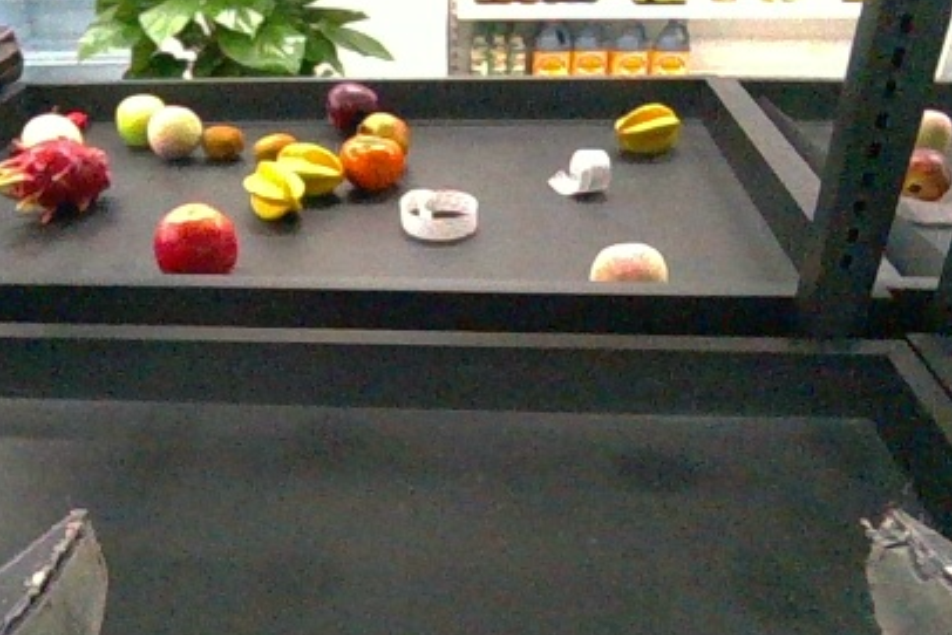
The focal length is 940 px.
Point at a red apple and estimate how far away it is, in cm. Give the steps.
Position in the image: (193, 233)
Edge pixels: (153, 239), (235, 239)
Size in pixels = 235 - 153 = 82 px
True size ≈ 9.3 cm
Distance from the camera = focal length × true size / size in pixels = 940 × 9.3 / 82 = 106.6 cm
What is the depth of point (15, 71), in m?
1.671
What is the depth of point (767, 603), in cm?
64.9
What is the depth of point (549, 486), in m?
0.760
